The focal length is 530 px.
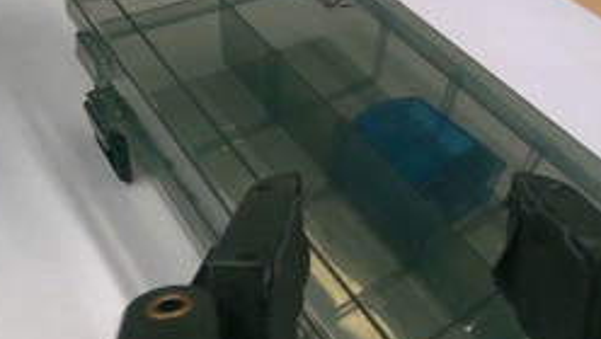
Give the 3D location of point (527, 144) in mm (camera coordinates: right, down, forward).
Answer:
(93, -10, 207)

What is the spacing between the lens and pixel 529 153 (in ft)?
0.68

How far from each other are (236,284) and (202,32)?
0.20 m

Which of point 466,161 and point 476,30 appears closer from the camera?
point 466,161

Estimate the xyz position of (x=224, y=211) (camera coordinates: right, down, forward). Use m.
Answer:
(-0.019, 0.011, 0.140)

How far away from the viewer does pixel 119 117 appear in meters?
0.20

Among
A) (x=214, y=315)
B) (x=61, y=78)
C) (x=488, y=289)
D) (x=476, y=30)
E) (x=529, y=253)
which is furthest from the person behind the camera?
(x=476, y=30)

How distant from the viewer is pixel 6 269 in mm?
198

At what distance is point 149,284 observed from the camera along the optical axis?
0.644 ft

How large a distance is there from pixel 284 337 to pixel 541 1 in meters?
0.35

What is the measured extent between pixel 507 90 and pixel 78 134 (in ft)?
0.61

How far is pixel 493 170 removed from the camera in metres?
0.21

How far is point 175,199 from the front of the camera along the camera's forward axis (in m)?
0.18

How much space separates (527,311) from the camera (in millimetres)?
89

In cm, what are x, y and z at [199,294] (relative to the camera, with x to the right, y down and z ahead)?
(-1.3, 1.6, 7.1)

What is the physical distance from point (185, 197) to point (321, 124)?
0.07 meters

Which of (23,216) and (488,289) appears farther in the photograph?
(23,216)

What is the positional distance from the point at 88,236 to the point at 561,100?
9.66 inches

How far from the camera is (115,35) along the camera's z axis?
0.648 ft

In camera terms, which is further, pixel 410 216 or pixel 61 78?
pixel 61 78

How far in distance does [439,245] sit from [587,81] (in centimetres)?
18.6

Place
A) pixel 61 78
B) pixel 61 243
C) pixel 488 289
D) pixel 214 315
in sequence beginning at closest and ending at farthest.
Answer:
pixel 214 315 < pixel 488 289 < pixel 61 243 < pixel 61 78

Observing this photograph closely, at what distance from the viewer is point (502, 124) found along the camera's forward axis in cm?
21.4
